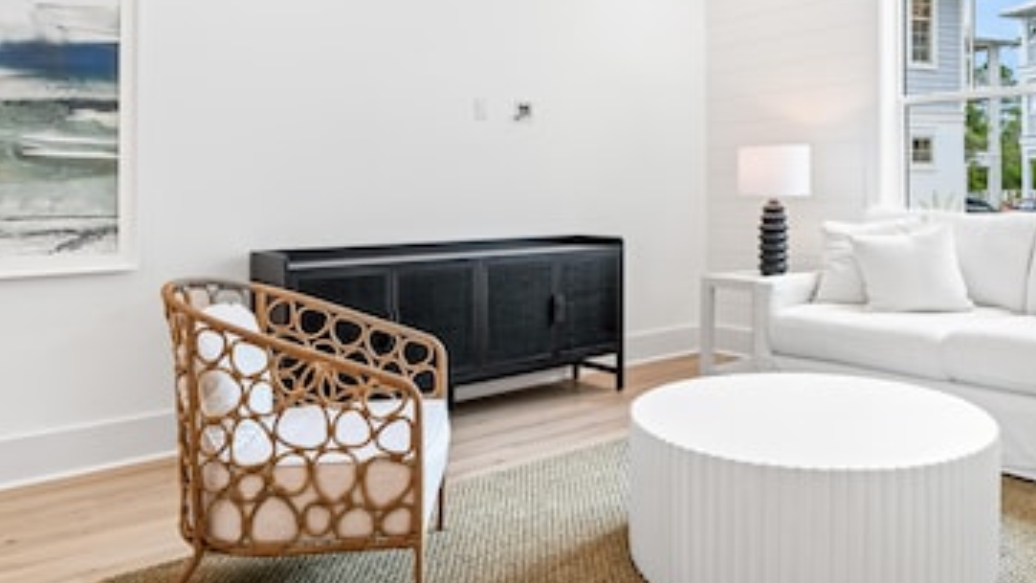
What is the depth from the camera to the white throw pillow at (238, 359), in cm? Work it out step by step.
Edges: (218, 302), (227, 415)
Actual span across the line of sight ≈ 26.9 cm
Span in the image = √((227 - 218)² + (415 - 302)²) = 113 px
Focal length ≈ 900 px
Distance = focal length × actual span / span in the image = 900 × 26.9 / 113 = 214.2 cm
